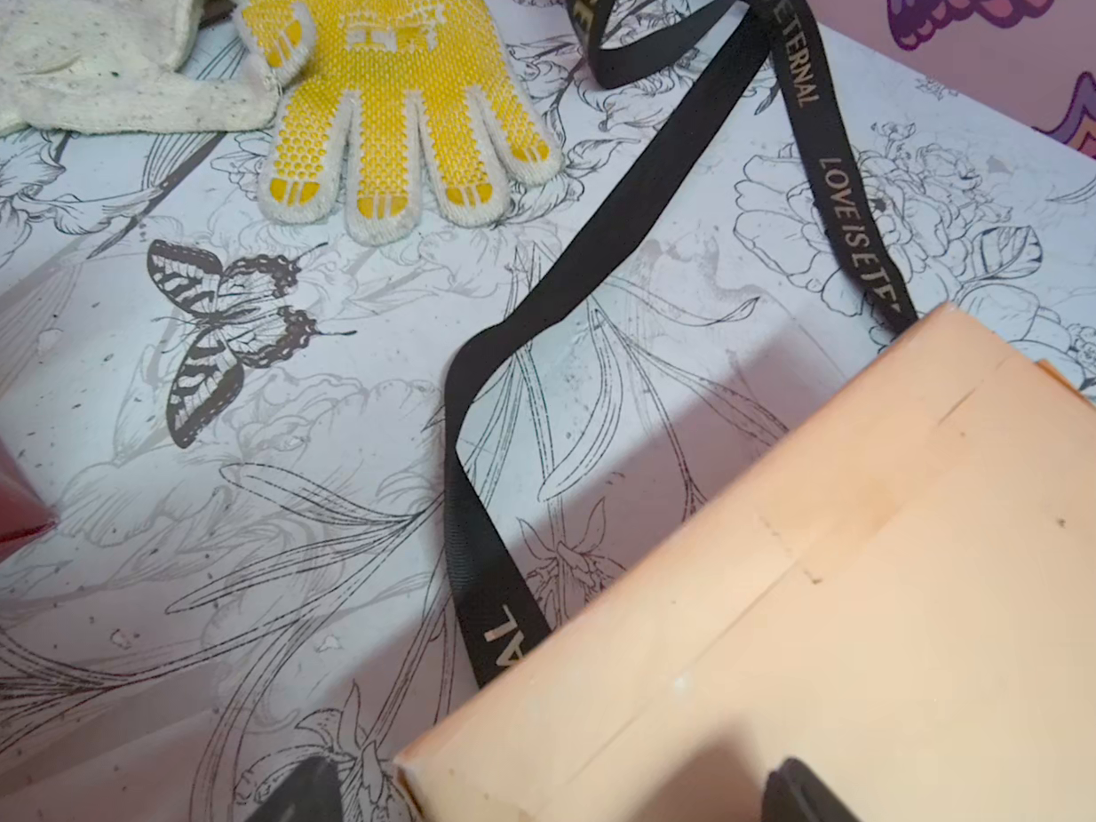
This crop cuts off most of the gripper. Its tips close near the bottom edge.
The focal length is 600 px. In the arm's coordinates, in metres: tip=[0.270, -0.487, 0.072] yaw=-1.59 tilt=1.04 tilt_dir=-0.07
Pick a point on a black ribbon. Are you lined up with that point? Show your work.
Black ribbon: at (485, 566)
Going straight down, the gripper lands at: (555, 791)
Gap right in the picture ≈ -0.015 m
Gap up in the picture ≈ 0.060 m
Picture right, in the arm's axes = (cos(yaw), sin(yaw)) = (cos(-1.59), sin(-1.59)) = (-0.019, -1.000)
Picture up, in the arm's axes = (-sin(yaw), cos(yaw)) = (1.000, -0.019)
Move = gap right · picture right + gap up · picture up = -0.015 · (-0.019, -1.000) + 0.060 · (1.000, -0.019) = (0.060, 0.014) m
Target = tip + move = (0.270, -0.487) + (0.060, 0.014) = (0.330, -0.473) m
Distance to move = √(0.060² + 0.014²) = 0.062 m
Lined up (within 0.02 m)? 0.062 ≥ 0.02, so no
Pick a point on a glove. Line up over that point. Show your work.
Glove: at (408, 77)
Going straight down, the gripper lands at: (555, 791)
Gap right in the picture ≈ -0.063 m
Gap up in the picture ≈ 0.282 m
Picture right, in the arm's axes = (cos(yaw), sin(yaw)) = (cos(-1.59), sin(-1.59)) = (-0.019, -1.000)
Picture up, in the arm's axes = (-sin(yaw), cos(yaw)) = (1.000, -0.019)
Move = gap right · picture right + gap up · picture up = -0.063 · (-0.019, -1.000) + 0.282 · (1.000, -0.019) = (0.283, 0.058) m
Target = tip + move = (0.270, -0.487) + (0.283, 0.058) = (0.553, -0.429) m
Distance to move = √(0.283² + 0.058²) = 0.289 m
Already lined up (within 0.02 m)? 0.289 ≥ 0.02, so no
